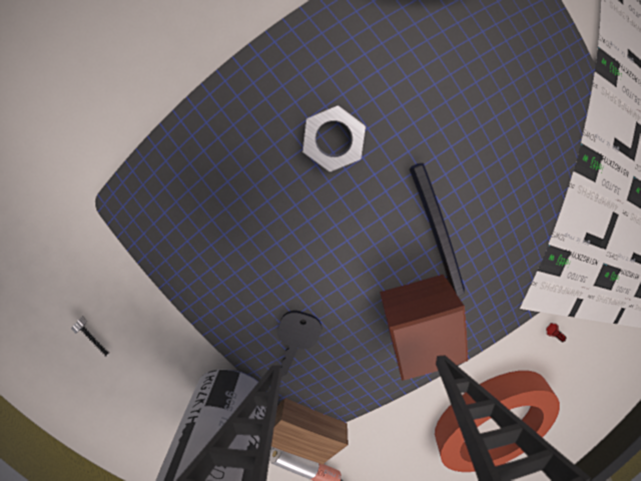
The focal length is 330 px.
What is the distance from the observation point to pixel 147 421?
0.774 feet

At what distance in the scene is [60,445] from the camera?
134.8 cm

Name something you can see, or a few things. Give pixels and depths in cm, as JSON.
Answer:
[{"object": "bolt", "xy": [554, 332], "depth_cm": 18.1}, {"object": "battery", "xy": [303, 467], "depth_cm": 22.5}, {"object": "nut", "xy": [344, 158], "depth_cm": 14.1}, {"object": "block", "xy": [307, 432], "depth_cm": 19.4}, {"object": "key", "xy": [297, 335], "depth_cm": 18.6}, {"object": "cube", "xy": [425, 325], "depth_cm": 14.2}]

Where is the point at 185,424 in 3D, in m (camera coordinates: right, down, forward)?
(-0.076, 0.104, 0.154)

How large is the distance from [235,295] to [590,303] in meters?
0.25

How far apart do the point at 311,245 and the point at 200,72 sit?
10.7 cm

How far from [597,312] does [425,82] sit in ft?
0.70

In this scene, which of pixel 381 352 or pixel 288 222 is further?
pixel 381 352

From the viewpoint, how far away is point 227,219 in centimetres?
16.6

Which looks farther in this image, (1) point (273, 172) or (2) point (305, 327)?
(2) point (305, 327)

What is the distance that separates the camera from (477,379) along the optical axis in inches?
8.10

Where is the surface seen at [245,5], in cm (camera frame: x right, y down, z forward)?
(-3.7, -11.7, 13.0)

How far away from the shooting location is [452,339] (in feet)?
0.48

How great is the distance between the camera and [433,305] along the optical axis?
14.9 cm

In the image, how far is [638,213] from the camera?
0.15 m

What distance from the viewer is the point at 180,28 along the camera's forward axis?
13.3 cm

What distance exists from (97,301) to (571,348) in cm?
36.3

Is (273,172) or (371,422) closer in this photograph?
(273,172)
